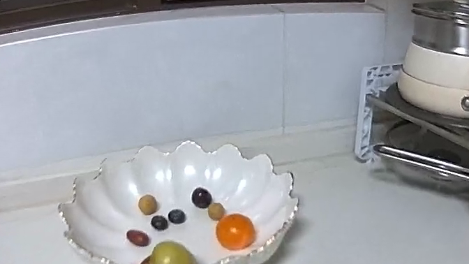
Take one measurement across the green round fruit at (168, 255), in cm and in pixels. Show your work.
Actual span ≈ 4.3 cm
Endpoints: (151, 254), (194, 258)
Span in the image = √((194 - 151)² + (258 - 254)²) = 43 px
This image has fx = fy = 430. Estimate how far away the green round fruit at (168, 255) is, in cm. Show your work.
Depth = focal length × actual span / span in the image = 430 × 4.3 / 43 = 43.0 cm
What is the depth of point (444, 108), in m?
0.54
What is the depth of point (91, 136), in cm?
59.9
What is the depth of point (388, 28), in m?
0.70
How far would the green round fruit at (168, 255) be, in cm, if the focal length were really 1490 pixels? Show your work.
Depth = focal length × actual span / span in the image = 1490 × 4.3 / 43 = 149.0 cm
